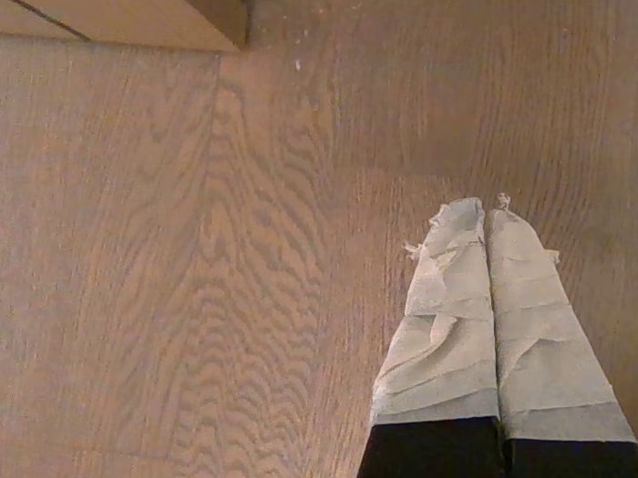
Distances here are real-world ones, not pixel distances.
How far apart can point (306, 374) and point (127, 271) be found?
21.0 cm

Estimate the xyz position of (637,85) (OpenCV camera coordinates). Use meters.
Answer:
(0.307, -0.150, 0.530)

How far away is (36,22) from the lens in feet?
1.935

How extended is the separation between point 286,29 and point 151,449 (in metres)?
0.445

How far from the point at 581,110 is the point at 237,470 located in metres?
0.494

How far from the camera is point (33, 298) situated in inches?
25.82

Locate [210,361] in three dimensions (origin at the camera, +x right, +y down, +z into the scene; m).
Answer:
(-0.105, 0.124, 0.618)

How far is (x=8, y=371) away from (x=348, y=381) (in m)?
0.349

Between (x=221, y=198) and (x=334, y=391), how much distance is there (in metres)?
0.224

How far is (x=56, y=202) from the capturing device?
0.654m

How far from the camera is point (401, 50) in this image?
584 mm

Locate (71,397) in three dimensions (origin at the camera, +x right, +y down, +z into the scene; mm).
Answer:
(-246, 161, 646)

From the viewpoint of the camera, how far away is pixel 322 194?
1.966 ft

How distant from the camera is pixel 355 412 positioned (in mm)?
587

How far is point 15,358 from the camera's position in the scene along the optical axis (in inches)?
25.92

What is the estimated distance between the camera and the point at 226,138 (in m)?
0.621

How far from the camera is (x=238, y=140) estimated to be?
61.8 centimetres

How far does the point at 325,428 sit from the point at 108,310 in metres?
0.250
